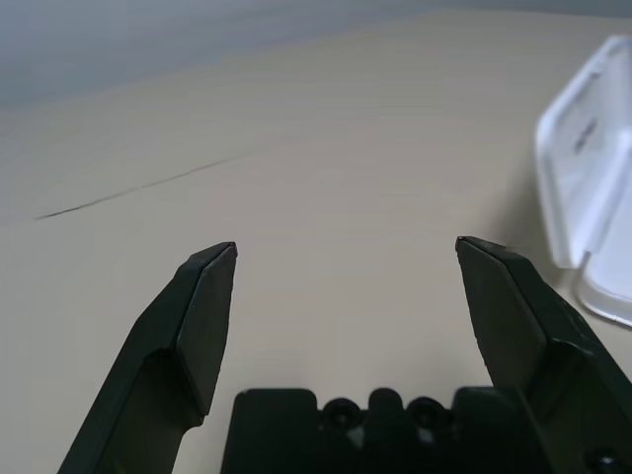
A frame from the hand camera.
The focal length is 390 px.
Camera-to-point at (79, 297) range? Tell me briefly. Maybe 9.9 inches.
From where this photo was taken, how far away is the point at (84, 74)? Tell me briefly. I'd estimate 25.8 inches.
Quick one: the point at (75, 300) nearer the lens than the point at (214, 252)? nope
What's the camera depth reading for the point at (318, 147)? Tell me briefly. Looks like 15.7 inches.
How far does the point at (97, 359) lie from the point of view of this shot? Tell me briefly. Somewhere near 8.2 inches.
